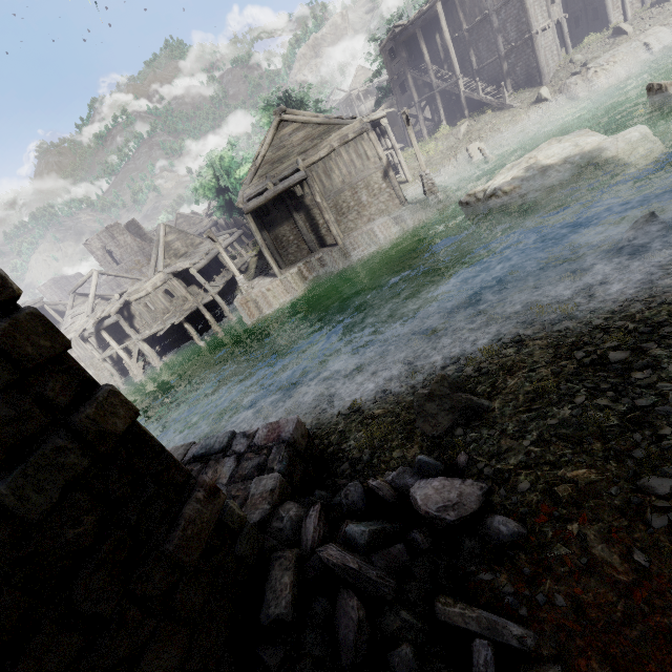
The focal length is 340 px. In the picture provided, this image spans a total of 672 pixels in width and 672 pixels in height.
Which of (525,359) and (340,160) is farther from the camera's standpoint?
(340,160)

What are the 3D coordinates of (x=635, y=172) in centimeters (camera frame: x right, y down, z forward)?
(1078, -587, 1209)

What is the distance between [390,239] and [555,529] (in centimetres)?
1993

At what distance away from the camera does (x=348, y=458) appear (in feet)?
20.4

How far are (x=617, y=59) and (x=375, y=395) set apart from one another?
2909 cm

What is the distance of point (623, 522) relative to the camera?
3014 millimetres

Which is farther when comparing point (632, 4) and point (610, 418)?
point (632, 4)

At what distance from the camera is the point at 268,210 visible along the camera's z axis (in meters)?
27.7

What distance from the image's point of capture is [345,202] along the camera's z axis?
23.4 m

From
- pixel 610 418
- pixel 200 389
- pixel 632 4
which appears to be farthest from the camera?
pixel 632 4

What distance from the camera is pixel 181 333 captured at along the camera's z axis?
2931 cm

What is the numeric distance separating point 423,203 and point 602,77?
14834 mm

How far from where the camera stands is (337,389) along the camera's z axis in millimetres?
9500

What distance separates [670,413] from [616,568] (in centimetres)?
202

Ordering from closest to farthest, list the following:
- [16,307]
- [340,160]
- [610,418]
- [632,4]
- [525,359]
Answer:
[16,307], [610,418], [525,359], [340,160], [632,4]

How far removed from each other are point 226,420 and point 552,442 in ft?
35.0

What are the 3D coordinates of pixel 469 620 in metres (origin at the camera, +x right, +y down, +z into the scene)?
(1.10, 2.33, 2.76)

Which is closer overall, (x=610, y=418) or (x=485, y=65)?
(x=610, y=418)

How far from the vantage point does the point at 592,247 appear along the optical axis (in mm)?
9305

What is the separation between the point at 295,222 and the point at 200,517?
2260 cm

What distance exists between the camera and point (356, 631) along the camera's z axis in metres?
2.76

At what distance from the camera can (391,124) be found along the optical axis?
159 feet

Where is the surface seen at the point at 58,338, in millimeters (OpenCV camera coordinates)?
(-2123, 20, 2568)
